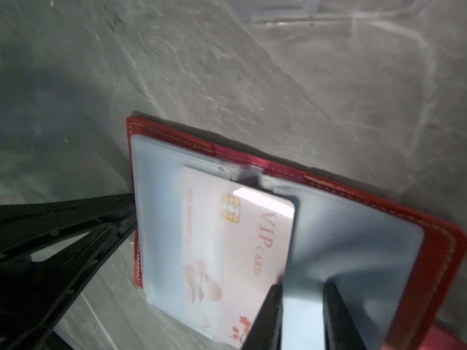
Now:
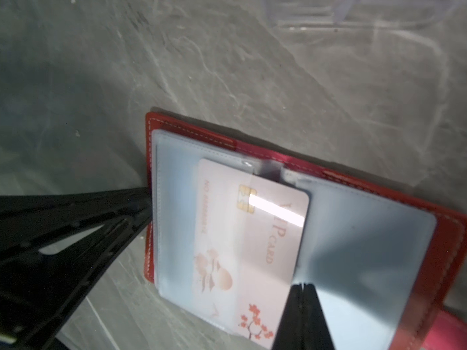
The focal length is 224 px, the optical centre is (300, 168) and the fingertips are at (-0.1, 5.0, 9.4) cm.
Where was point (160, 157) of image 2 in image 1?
[138, 164]
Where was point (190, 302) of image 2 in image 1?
[181, 313]
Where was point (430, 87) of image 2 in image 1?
[415, 84]
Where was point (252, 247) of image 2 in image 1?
[239, 257]
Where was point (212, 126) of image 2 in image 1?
[191, 130]
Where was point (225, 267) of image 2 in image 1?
[213, 278]
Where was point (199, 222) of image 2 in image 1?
[185, 231]
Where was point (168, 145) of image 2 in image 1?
[147, 151]
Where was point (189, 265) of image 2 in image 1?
[176, 275]
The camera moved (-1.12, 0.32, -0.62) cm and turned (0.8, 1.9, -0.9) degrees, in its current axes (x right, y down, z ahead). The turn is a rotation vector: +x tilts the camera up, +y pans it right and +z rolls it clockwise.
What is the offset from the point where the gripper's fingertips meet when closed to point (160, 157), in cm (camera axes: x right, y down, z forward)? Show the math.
Match in image 1: (138, 164)
Lens distortion: small
Corrected for the turn = (138, 164) rotated by (-0.8, -1.9, 0.9) degrees = (127, 164)
Parallax in x = 127 - 160 = -33 px
Pixels from centre = 127 - 300 = -173 px
Depth = (focal length * move right - pixels from centre * move ahead) / parallax = (224 * (-1.12) - (-173) * (-0.62)) / (-33) = (-250.88 - 107.26) / (-33) = -358.14 / (-33) = 10.9 cm
Right of the camera = (x - centre x) * depth / focal length = (160 - 300) * 10.9 / 224 = -6.8 cm
Down from the camera = (y - centre y) * depth / focal length = (157 - 168) * 10.9 / 224 = -0.5 cm
Offset = (right, down, depth) - fingertips = (-6.8, -0.5, 10.9) - (-0.1, 5.0, 9.4) = (-6.7, -5.5, 1.5) cm
Between the fingers? no
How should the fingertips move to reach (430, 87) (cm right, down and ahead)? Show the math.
Match in image 1: (415, 84)
Lens distortion: small
Corrected for the turn = (415, 84) rotated by (-0.8, -1.9, 0.9) degrees = (406, 91)
Parallax in x = 406 - 430 = -24 px
Pixels from centre = 406 - 300 = 106 px
Depth = (focal length * move right - pixels from centre * move ahead) / parallax = (224 * (-1.12) - 106 * (-0.62)) / (-24) = (-250.88 - (-65.72)) / (-24) = -185.16 / (-24) = 7.7 cm
Right of the camera ≈ 4.5 cm
Down from the camera ≈ -2.6 cm
Offset = (right, down, depth) - fingertips = (4.5, -2.6, 7.7) - (-0.1, 5.0, 9.4) = (4.6, -7.6, -1.7) cm
Between the fingers? no
